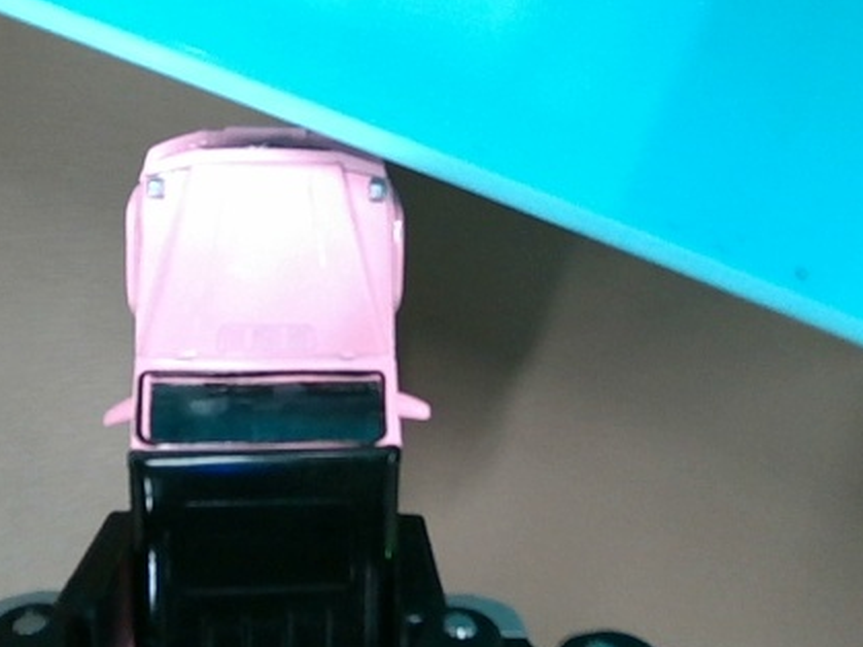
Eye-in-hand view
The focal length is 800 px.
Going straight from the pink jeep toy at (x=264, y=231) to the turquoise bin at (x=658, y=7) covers 16 cm.
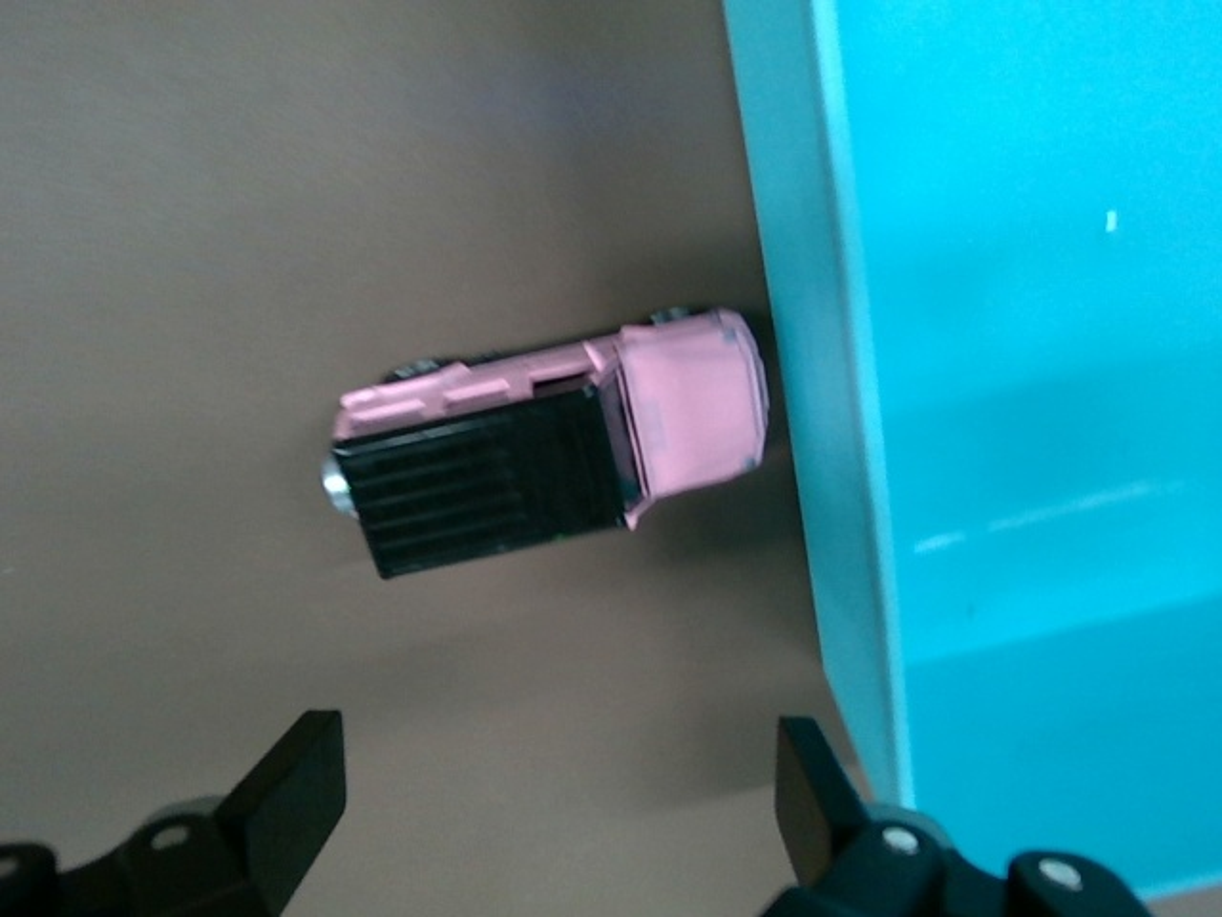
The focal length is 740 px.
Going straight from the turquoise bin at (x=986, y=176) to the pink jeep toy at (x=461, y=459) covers 18 cm.
